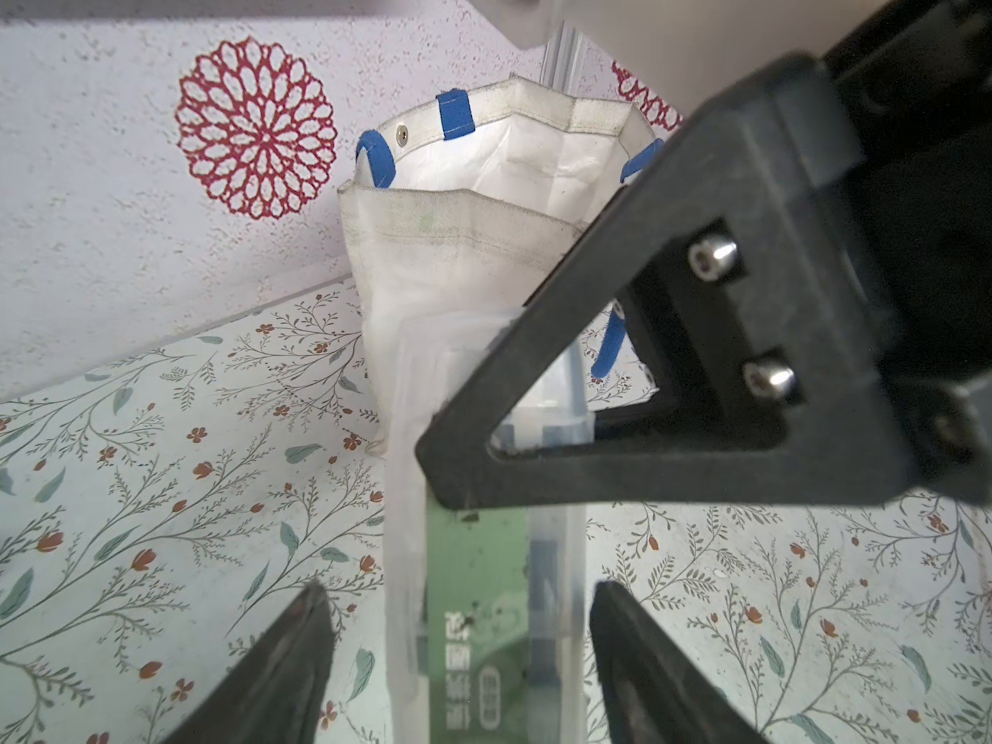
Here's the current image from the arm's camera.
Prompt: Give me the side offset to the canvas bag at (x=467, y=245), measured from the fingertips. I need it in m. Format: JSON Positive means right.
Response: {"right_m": -0.004}

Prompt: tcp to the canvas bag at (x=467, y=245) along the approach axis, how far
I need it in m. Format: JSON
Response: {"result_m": 0.175}

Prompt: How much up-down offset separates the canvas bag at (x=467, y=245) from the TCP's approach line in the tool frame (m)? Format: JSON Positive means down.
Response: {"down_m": -0.039}

